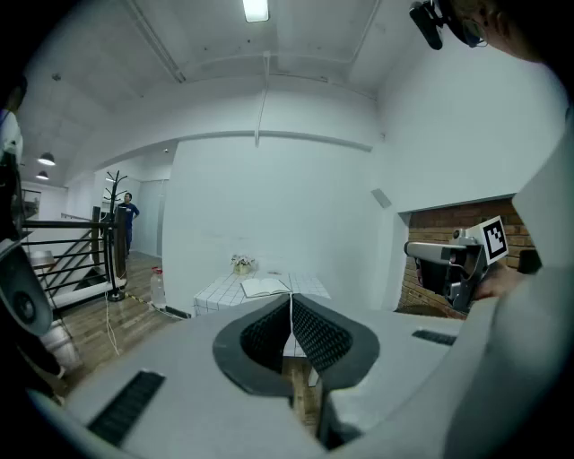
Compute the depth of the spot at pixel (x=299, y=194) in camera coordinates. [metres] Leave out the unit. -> 1.27
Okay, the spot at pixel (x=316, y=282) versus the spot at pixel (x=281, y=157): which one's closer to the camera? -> spot at pixel (x=316, y=282)
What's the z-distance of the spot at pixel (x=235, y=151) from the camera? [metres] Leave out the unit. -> 1.27
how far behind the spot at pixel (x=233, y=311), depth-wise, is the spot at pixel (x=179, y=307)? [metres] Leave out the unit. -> 1.16
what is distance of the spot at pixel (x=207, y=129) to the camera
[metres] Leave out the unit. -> 1.21
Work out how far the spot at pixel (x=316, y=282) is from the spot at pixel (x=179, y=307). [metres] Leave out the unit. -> 1.64
